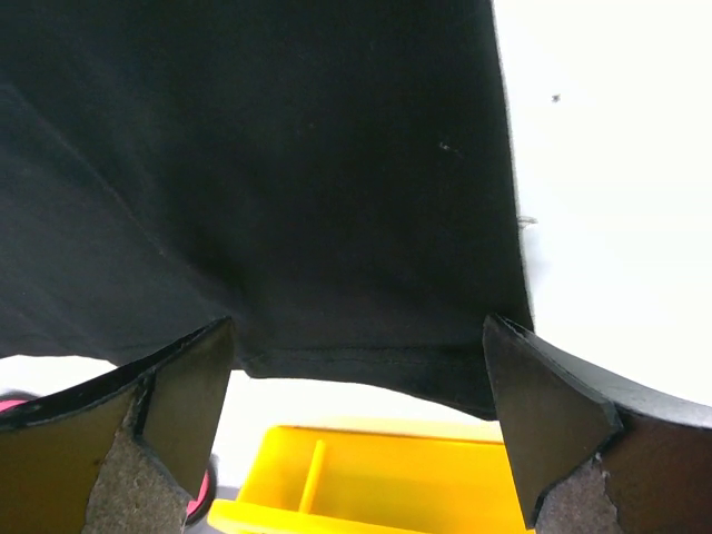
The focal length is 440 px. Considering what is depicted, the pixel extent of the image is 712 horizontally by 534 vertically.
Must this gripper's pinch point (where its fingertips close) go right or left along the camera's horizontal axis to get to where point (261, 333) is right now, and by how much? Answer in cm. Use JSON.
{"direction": "left", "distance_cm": 4.0}

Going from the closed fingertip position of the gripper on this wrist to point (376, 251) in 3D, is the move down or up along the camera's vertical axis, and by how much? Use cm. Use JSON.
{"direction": "up", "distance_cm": 2.4}

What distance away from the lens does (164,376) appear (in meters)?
0.095

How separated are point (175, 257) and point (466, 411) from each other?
0.409ft

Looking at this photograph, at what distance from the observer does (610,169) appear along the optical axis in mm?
104

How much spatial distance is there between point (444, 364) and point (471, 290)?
0.133 feet

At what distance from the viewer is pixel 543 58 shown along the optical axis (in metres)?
0.088

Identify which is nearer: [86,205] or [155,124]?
[155,124]

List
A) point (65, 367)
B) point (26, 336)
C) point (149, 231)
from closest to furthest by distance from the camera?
point (149, 231) → point (26, 336) → point (65, 367)

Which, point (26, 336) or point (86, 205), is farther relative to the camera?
point (26, 336)

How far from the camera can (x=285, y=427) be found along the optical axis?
28.1cm

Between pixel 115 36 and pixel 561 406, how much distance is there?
0.130 meters

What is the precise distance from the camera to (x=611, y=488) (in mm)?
71

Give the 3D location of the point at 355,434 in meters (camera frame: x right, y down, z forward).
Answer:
(-0.004, 0.099, 0.261)

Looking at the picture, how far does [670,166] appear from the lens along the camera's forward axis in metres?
0.100

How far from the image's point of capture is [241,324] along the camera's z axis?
176 mm

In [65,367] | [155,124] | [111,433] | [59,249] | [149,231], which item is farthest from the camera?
[65,367]

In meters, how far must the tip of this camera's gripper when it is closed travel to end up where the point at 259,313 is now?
0.043

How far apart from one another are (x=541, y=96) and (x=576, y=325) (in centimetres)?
8.7

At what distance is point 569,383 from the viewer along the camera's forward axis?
8.6cm

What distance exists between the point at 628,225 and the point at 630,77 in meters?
0.042

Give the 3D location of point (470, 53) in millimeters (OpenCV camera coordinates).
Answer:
(22, -44, 88)

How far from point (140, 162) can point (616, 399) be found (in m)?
0.134

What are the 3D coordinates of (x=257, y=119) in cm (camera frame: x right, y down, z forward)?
(-2.7, -3.8, 11.1)

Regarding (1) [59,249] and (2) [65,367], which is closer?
(1) [59,249]

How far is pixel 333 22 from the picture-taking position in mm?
88

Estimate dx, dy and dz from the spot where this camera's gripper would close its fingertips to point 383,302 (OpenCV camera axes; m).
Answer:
(0.009, -0.007, 0.001)
